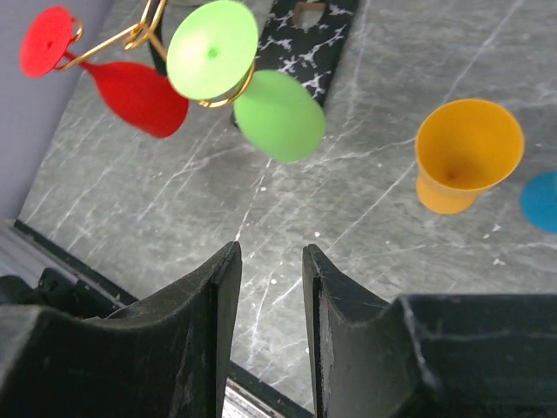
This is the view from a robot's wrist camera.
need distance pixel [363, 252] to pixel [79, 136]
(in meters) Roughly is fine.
around 0.61 m

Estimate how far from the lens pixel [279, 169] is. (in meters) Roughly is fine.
around 0.53 m

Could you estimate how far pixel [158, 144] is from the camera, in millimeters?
around 621 mm

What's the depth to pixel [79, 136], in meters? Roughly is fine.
around 0.70 m

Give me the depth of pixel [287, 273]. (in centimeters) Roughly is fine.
around 50 cm

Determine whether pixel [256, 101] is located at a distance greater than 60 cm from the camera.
no

